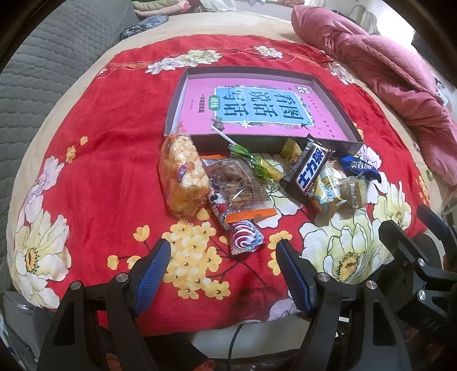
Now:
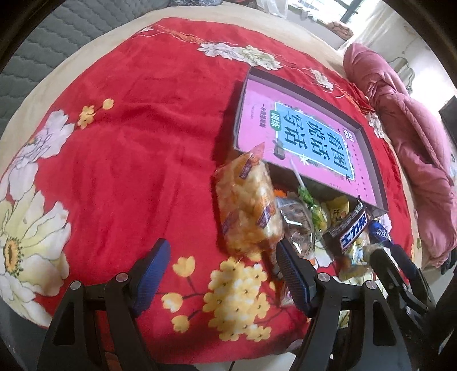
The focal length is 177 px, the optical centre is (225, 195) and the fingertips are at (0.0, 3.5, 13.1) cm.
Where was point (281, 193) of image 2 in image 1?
[217, 157]
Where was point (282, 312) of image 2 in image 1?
[238, 265]
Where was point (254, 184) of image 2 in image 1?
[172, 153]
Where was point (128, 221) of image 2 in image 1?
[102, 213]
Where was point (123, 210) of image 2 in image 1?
[98, 207]
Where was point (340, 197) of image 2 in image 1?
[287, 142]
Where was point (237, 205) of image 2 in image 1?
[167, 175]
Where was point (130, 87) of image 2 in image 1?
[96, 123]
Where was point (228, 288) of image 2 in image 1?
[177, 246]
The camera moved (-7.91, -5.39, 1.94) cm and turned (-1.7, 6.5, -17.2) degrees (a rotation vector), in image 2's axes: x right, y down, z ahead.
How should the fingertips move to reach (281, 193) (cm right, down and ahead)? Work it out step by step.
Match in image 1: (217, 157)
Lens distortion: small
With the camera's turn undone = (217, 157) rotated by (1.7, -6.5, 17.2) degrees = (210, 148)
Disparity in x = 210 − 281 = -71 px
Pixels from centre = 210 − 225 = -15 px
Depth = (focal length × move right − pixels from centre × move ahead) ÷ disparity = (177 × (-7.91) − (-15) × 1.94) ÷ (-71) = (-1400.07 − (-29.1)) ÷ (-71) = -1370.97 ÷ (-71) = 19.3 cm
Right of the camera ≈ 6.3 cm
Down from the camera ≈ -0.2 cm
Offset = (right, down, depth) − fingertips = (6.3, -0.2, 19.3) − (0.0, 3.5, 13.1) = (6.3, -3.7, 6.2) cm
Between the fingers? no
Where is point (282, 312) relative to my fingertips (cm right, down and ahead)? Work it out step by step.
Match in image 1: (238, 265)
Lens distortion: too large to triangulate
Depth ≈ 13.6 cm
Right of the camera ≈ 5.5 cm
Down from the camera ≈ 11.3 cm
Offset = (right, down, depth) − fingertips = (5.5, 11.3, 13.6) − (0.0, 3.5, 13.1) = (5.5, 7.8, 0.5) cm
Between the fingers? no
